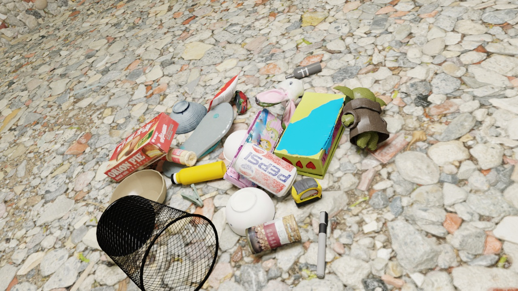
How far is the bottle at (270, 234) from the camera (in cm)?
77.1
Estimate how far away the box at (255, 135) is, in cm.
94.1
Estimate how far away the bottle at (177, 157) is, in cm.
99.8
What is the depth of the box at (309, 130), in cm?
92.4
